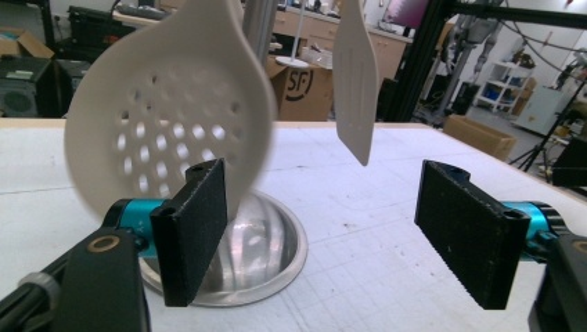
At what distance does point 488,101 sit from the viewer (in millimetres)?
4998

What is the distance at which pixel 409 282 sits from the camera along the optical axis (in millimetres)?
255

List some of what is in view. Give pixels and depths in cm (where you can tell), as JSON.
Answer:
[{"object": "spatula blade", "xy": [357, 83]}, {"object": "skimmer", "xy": [165, 118], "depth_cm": 17.9}]

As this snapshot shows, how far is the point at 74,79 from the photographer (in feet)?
4.459

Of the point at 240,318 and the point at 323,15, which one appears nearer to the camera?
the point at 240,318

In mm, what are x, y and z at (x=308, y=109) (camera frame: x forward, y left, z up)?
(2041, -97, 379)

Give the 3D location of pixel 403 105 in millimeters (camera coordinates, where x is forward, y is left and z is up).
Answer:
(1572, -575, 314)

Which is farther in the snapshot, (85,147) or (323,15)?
(323,15)

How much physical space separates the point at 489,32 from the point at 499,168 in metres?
3.357

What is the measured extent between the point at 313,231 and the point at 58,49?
2.725 meters

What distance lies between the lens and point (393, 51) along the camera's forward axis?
3.388 metres

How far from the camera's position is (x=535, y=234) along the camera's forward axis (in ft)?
0.234

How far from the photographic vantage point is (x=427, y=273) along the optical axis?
271mm

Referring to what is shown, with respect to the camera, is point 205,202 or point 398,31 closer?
point 205,202

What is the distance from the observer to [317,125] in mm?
563

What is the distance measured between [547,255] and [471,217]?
16 millimetres

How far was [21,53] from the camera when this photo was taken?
181.4 cm

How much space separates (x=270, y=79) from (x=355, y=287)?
5.620 feet
